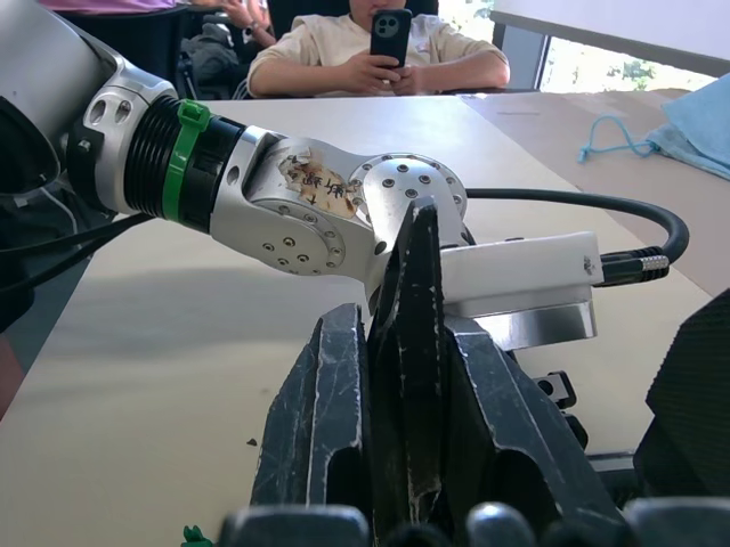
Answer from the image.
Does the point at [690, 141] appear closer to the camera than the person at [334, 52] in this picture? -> Yes
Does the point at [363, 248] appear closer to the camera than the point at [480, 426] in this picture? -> No
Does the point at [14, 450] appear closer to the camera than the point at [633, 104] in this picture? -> Yes
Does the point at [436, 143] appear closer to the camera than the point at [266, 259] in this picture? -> No
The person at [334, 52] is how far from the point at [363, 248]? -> About 96.6 cm
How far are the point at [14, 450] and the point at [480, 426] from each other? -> About 20.4 cm
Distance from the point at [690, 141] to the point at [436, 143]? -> About 25.5 cm
